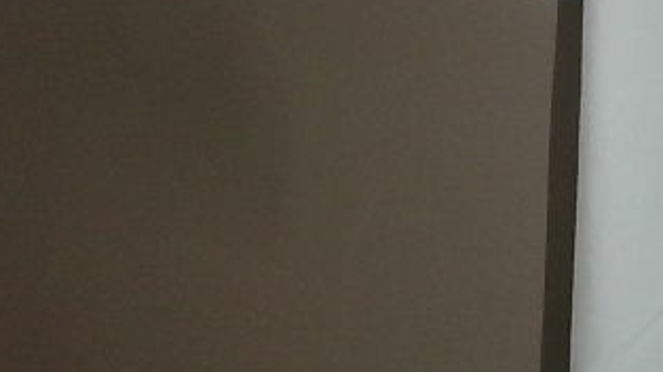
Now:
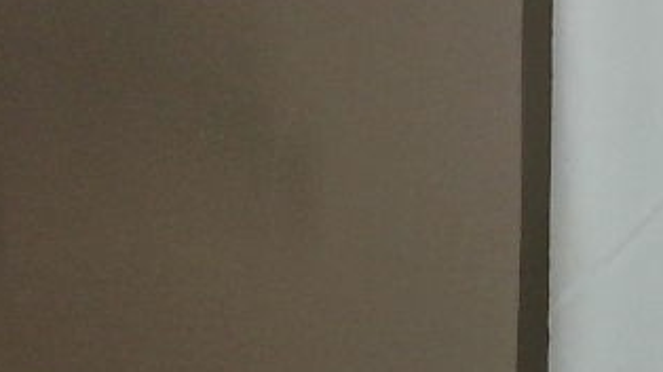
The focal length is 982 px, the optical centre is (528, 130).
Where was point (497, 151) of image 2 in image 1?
[525, 244]
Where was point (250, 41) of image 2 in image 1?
[301, 138]
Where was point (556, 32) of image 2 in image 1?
[583, 133]
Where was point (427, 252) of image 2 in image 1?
[458, 338]
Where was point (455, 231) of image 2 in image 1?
[484, 319]
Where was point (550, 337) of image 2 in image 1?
out of view
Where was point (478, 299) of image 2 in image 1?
out of view
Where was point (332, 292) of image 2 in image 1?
out of view
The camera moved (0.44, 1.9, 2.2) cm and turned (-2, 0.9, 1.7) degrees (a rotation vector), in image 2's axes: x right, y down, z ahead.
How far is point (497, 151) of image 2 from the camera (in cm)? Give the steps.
In image 1: (525, 244)
Lens distortion: small
Without the rotation = (525, 244) rotated by (2, -0.9, -1.7) degrees = (512, 210)
Disparity in y = 210 - 151 = 59 px
Pixels from centre = 210 - 130 = 80 px
Depth = (focal length * move down - pixels from centre * move ahead) / disparity = (982 * 1.9 - 80 * 2.2) / 59 = (1865.8 - 176) / 59 = 1689.8 / 59 = 28.6 cm
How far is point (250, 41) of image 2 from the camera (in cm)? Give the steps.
In image 1: (301, 138)
Lens distortion: small
Without the rotation = (301, 138) rotated by (2, -0.9, -1.7) degrees = (284, 111)
Disparity in y = 111 - 41 = 70 px
Pixels from centre = 111 - 130 = -19 px
Depth = (focal length * move down - pixels from centre * move ahead) / disparity = (982 * 1.9 - (-19) * 2.2) / 70 = (1865.8 - (-41.8)) / 70 = 1907.6 / 70 = 27.3 cm
